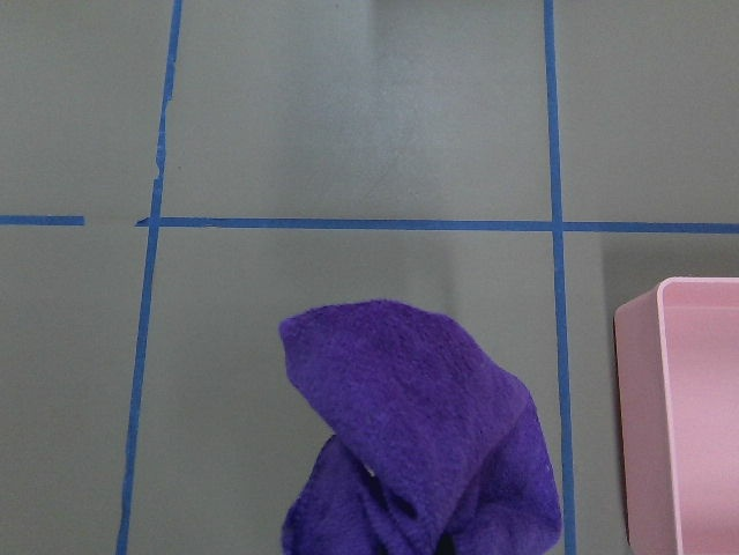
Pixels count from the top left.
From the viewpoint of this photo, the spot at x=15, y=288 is 53.2 centimetres away.
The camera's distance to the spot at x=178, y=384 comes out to 51.3 centimetres.
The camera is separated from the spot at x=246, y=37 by 57.5 centimetres.
